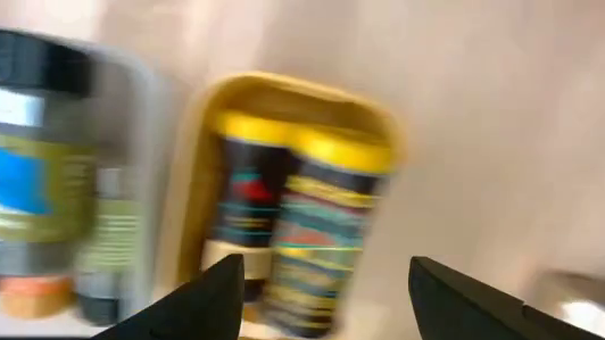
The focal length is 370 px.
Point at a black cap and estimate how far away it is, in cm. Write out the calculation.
Position in the image: (34, 63)
Endpoints: (36, 88), (42, 38)
Apparent span = sqrt((42 - 36)^2 + (88 - 38)^2) = 50 px
Real span ≈ 2.0 cm
Distance = focal length * real span / apparent span = 370 * 2.0 / 50 = 14.8 cm
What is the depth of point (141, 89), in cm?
22.4
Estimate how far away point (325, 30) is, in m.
0.21
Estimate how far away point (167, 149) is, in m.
0.23
